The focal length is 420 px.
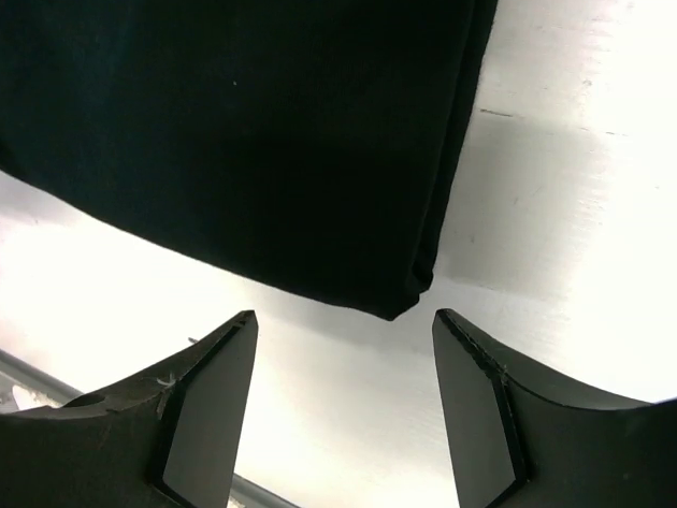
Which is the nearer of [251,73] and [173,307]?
[251,73]

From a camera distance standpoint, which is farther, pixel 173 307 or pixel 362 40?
pixel 173 307

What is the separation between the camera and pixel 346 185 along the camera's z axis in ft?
0.531

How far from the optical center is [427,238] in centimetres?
16.0

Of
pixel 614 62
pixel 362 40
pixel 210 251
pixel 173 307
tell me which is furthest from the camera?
pixel 173 307

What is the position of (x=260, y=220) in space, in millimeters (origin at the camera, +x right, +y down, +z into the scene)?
(-34, -15, 186)

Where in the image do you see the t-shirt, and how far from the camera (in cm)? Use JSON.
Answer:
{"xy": [233, 124], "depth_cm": 17.1}

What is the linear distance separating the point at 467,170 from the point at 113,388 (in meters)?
0.122

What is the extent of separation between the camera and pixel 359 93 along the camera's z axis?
0.475 ft

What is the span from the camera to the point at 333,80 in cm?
14.7

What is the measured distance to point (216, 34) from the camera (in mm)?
161

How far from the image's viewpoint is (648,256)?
0.434 ft

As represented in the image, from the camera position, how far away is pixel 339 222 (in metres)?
0.170

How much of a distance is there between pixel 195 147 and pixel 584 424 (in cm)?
17.6

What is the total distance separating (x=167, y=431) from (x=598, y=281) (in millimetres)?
139

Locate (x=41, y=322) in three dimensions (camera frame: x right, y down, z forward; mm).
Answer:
(-235, 54, 335)

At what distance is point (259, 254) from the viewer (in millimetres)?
194
